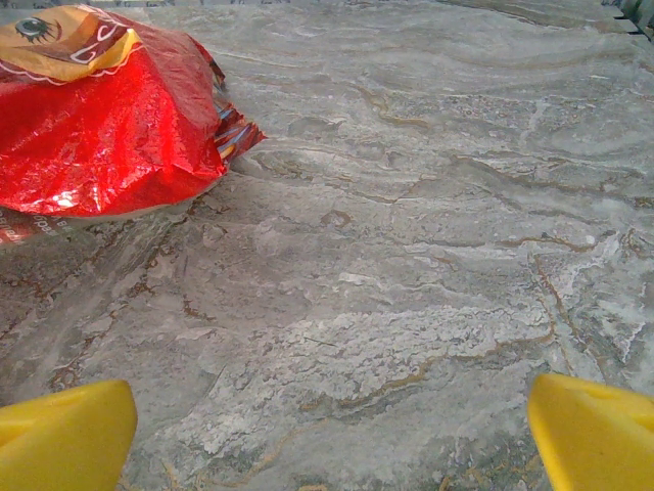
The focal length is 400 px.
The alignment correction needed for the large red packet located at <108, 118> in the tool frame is 68 mm left and 56 mm up.
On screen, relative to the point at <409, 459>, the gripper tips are higher.
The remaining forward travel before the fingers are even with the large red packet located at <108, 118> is 56 mm.
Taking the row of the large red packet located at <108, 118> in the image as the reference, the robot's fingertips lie below it.
